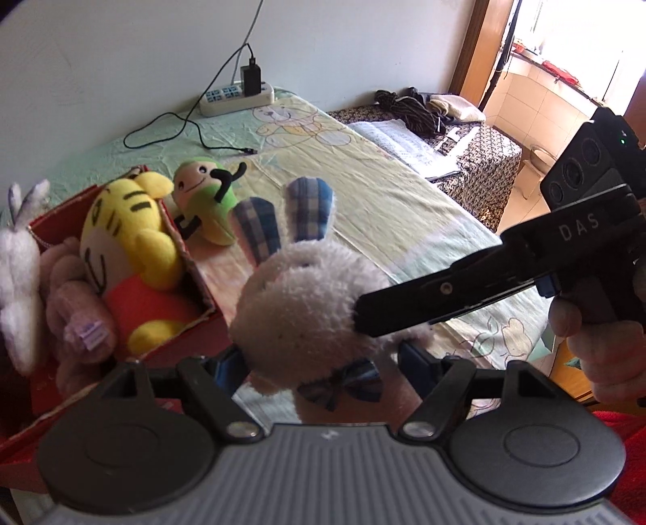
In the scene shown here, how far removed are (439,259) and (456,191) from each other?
46.1cm

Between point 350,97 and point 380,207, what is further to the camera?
point 350,97

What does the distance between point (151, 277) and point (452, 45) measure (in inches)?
54.59

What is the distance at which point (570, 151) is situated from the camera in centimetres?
12.7

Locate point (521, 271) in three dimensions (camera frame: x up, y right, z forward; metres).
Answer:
(-0.001, 0.066, 0.091)

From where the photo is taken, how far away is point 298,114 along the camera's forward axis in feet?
1.94

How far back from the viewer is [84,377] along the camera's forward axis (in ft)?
0.49

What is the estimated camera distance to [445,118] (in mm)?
953

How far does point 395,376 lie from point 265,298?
0.210ft

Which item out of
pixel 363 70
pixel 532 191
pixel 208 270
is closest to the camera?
pixel 208 270

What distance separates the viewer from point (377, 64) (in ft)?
2.76

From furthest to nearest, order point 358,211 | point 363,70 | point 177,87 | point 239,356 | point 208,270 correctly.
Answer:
1. point 363,70
2. point 177,87
3. point 358,211
4. point 208,270
5. point 239,356

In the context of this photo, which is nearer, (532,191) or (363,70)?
(363,70)

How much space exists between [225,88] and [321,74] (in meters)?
0.31

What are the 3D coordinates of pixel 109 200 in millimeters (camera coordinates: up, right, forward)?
(52, -172, 179)

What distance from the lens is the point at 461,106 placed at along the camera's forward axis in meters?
1.02

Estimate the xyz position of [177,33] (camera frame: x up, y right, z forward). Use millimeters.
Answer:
(496, -329, 422)

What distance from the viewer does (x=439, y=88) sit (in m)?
1.13

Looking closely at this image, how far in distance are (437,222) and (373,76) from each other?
73.5 cm

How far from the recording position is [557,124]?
166.6 cm

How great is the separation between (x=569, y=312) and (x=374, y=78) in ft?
3.35

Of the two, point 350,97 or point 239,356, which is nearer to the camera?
point 239,356

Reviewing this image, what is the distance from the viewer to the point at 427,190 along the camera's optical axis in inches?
18.64
